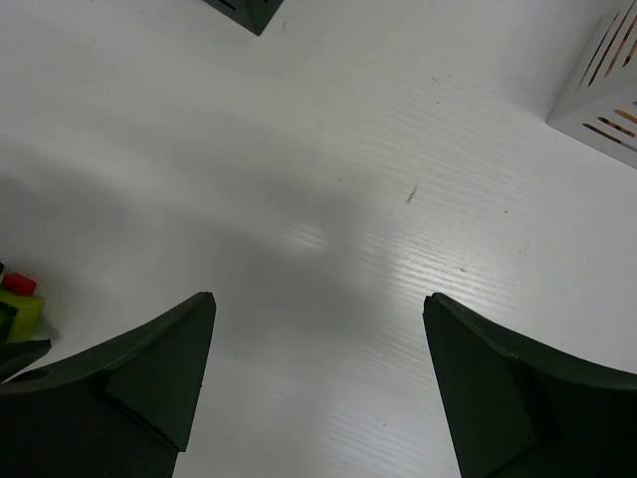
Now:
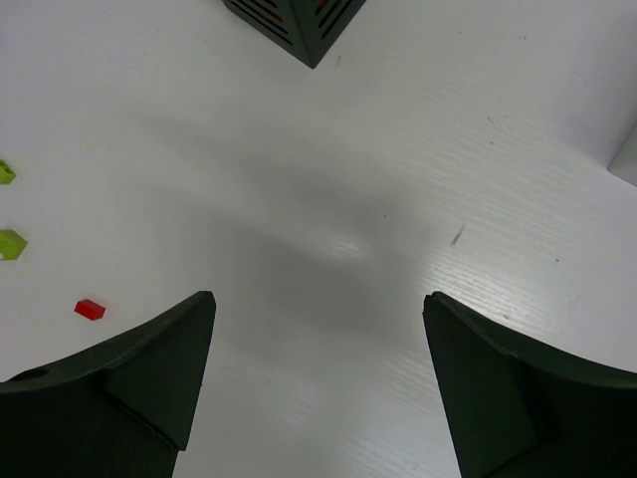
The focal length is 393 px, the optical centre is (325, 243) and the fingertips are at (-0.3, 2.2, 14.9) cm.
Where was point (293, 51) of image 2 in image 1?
[236, 17]
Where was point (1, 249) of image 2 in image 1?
out of view
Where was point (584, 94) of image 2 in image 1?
[522, 51]
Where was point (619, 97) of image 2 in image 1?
[553, 53]
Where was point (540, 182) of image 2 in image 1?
[486, 138]
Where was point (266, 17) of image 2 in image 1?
out of view
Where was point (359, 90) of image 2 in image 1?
[307, 56]
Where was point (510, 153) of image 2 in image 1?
[456, 112]
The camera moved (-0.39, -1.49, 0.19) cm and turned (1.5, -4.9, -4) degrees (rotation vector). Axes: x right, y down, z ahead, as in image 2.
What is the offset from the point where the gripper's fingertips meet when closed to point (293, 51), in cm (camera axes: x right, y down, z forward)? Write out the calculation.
Match in image 1: (236, 17)
Lens distortion: small
Without the rotation = (236, 17) rotated by (-1.5, 4.9, 4) degrees = (287, 29)
Shift in y = 29 - 51 = -22 px
Pixels from centre = 29 - 243 = -214 px
Depth = (focal length * move down - pixels from centre * move ahead) / shift = (393 * (-1.49) - (-214) * 0.19) / (-22) = (-585.57 - (-40.66)) / (-22) = -544.91 / (-22) = 24.8 cm
Right of the camera ~ -2.1 cm
Down from the camera ~ -12.3 cm
Offset = (right, down, depth) - fingertips = (-2.1, -12.3, 24.8) - (-0.3, 2.2, 14.9) = (-1.8, -14.5, 9.9) cm
Would closing now pinch that exact spot? no
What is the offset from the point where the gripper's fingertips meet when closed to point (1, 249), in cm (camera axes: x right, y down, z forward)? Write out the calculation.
Match in image 1: out of view, so can't triangulate
Estimated depth ~ 27.0 cm
Right of the camera ~ -22.6 cm
Down from the camera ~ 0.4 cm
Offset = (right, down, depth) - fingertips = (-22.6, 0.4, 27.0) - (-0.3, 2.2, 14.9) = (-22.3, -1.8, 12.1) cm
Would closing now pinch that exact spot? no
